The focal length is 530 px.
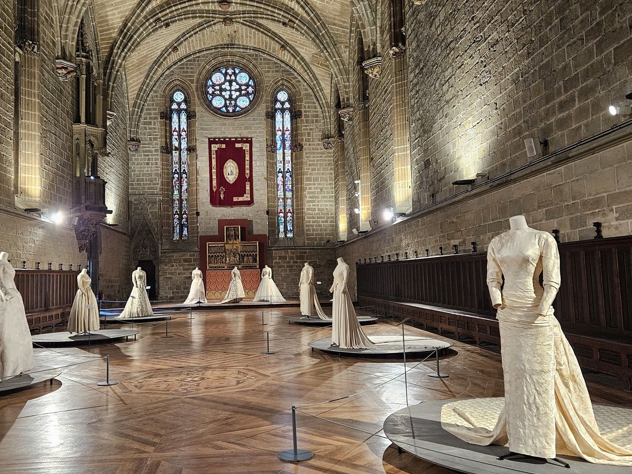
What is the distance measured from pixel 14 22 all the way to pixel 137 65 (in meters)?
11.6

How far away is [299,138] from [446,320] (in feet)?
62.3

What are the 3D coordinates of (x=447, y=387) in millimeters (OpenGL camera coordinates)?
(1416, -1623, -5831)

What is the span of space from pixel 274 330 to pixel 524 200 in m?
6.04

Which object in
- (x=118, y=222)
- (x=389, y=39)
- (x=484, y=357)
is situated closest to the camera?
(x=484, y=357)

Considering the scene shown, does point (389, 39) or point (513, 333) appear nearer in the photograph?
point (513, 333)

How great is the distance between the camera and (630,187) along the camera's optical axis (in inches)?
241

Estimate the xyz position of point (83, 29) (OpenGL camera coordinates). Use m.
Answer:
(-8.48, 7.56, -18.80)

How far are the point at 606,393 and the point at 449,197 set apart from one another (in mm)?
6709

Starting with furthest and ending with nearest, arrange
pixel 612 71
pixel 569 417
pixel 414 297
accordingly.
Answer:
pixel 414 297 → pixel 612 71 → pixel 569 417

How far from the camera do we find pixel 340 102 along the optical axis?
23.0m

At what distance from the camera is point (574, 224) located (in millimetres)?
7219

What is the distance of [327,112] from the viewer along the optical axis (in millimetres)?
27196

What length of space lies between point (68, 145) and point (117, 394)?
1433 centimetres

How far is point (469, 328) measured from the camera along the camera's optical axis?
9519 millimetres

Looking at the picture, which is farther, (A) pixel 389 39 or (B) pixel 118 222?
(B) pixel 118 222

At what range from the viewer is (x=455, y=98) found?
1189 centimetres

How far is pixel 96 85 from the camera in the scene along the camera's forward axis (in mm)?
19886

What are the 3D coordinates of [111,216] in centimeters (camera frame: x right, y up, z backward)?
(-885, 90, -2238)

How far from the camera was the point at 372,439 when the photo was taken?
404cm

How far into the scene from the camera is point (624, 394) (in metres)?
5.30

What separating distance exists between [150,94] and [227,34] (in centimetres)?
494
